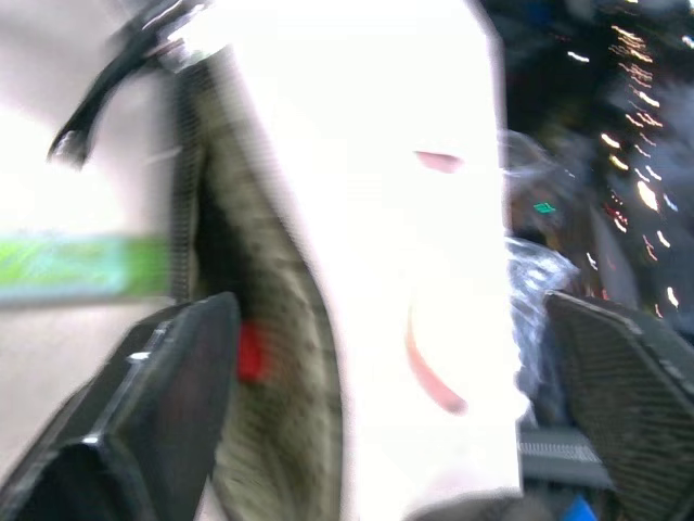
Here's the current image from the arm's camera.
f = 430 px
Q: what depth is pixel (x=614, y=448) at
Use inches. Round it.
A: The depth is 3 in.
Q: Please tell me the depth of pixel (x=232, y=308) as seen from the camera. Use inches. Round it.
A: I'd estimate 4 in.
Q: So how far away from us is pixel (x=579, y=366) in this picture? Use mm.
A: Roughly 87 mm from the viewpoint.
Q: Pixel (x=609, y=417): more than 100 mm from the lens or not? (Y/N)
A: N
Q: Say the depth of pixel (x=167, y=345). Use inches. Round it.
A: About 3 in from the camera.
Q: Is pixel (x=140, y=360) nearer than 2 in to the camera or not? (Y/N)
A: N
